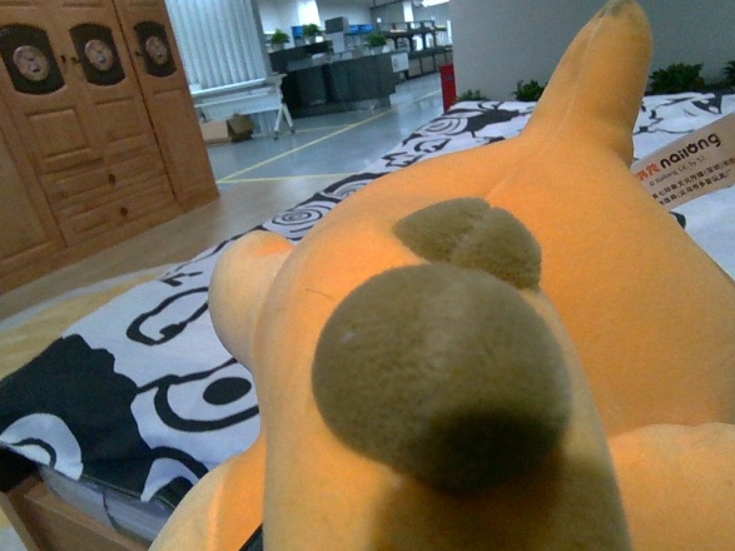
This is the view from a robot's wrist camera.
The plush toy at (483, 352) sits 64 millimetres from the camera.
Between the surface at (39, 68) and the surface at (560, 471), the object deeper in the scene is the surface at (39, 68).
Taking depth into account, the surface at (730, 461) and the plush toy at (483, 352) are 72 millimetres apart.
The distance between the lens and the surface at (49, 231) is 2582 millimetres.
